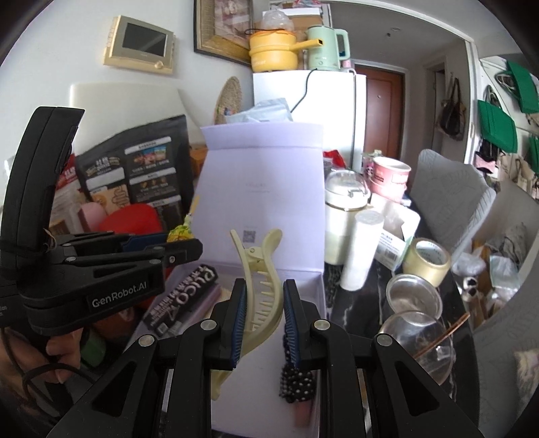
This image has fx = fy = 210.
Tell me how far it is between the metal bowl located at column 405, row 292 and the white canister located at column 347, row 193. 18.7 cm
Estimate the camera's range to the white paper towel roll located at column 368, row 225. 25.3 cm
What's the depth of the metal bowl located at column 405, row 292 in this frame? 26.7 cm
